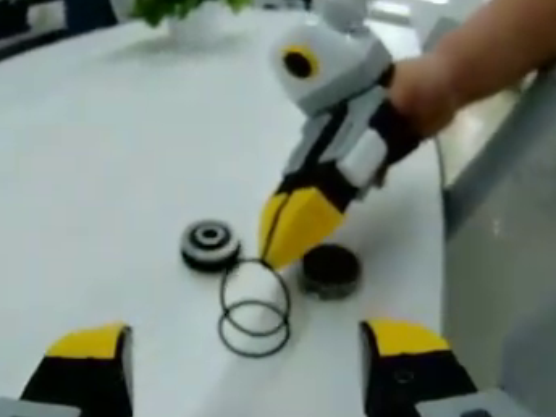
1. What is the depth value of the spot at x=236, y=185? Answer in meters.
0.328 meters
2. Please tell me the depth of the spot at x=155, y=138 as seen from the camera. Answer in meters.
0.391 meters
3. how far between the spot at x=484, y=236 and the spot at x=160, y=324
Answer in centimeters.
29.2 centimeters
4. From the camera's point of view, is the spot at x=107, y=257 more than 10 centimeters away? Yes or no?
yes
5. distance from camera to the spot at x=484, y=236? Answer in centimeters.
29.3 centimeters
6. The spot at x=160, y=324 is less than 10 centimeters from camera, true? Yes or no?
no
